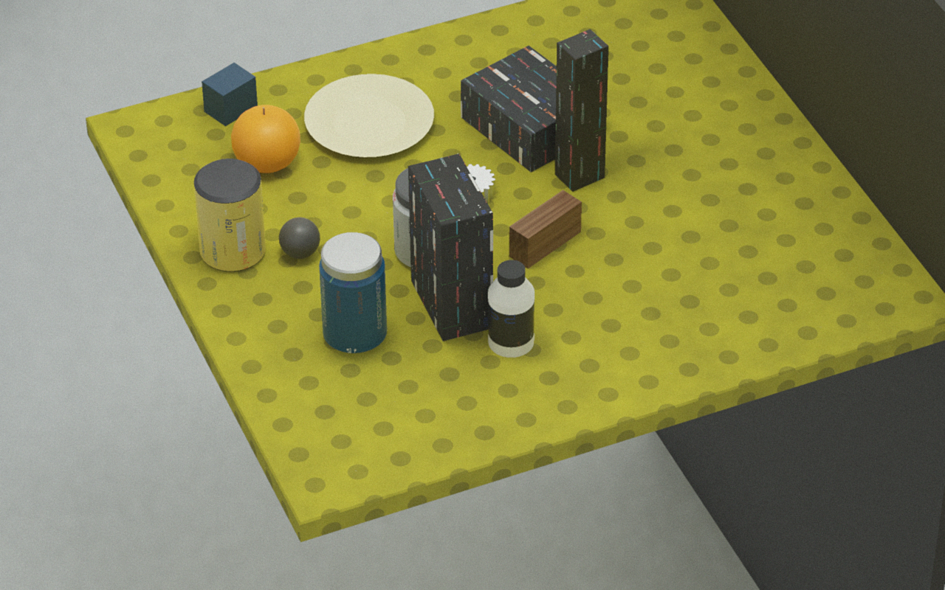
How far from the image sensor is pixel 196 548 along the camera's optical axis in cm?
432.0

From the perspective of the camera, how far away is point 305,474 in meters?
3.250

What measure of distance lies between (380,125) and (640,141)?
0.305m

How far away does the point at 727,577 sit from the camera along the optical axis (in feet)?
14.026

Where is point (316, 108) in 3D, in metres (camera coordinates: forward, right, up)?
(3.668, -0.184, 0.219)

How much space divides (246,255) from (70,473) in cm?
105.8

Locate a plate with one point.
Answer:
[368, 115]

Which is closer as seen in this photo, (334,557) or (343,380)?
(343,380)

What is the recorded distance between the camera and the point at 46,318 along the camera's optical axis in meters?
4.662

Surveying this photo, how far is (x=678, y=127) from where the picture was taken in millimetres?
3658

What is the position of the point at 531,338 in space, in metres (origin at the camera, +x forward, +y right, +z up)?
(3.373, 0.064, -0.047)

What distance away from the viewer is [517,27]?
379.9 centimetres

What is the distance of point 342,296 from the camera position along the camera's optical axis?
331.8 cm

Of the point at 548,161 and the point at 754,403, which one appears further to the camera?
the point at 754,403

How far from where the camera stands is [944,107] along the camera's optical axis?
331.9 cm

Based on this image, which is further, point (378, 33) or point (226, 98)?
point (378, 33)

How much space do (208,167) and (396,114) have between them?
0.315 metres

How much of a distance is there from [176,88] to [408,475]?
75.91 inches
